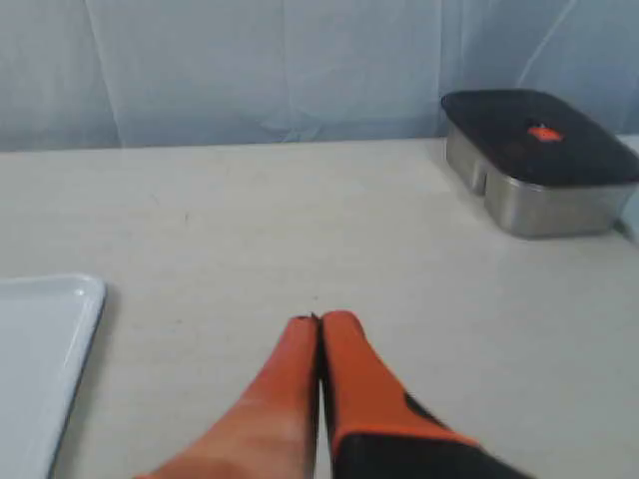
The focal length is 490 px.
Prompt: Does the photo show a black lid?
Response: yep

